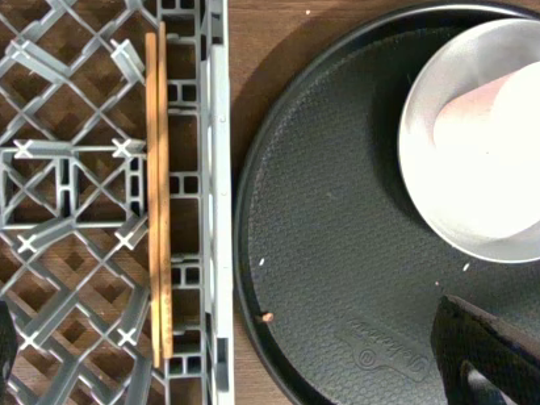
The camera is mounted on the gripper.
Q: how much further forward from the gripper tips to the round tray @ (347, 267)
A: 20.0 centimetres.
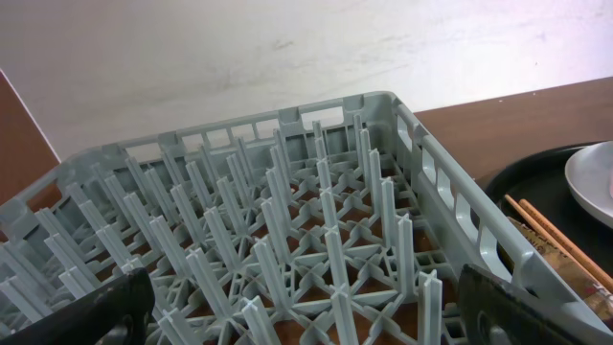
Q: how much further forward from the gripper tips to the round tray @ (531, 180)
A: 24.9 centimetres.
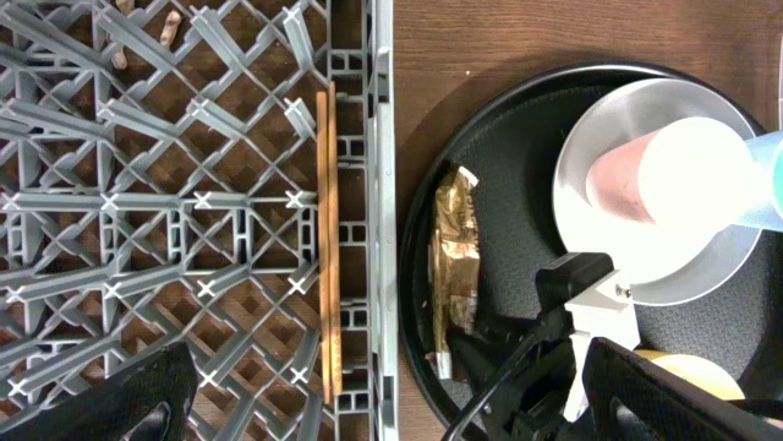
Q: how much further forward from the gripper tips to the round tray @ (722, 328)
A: 20.6 centimetres.
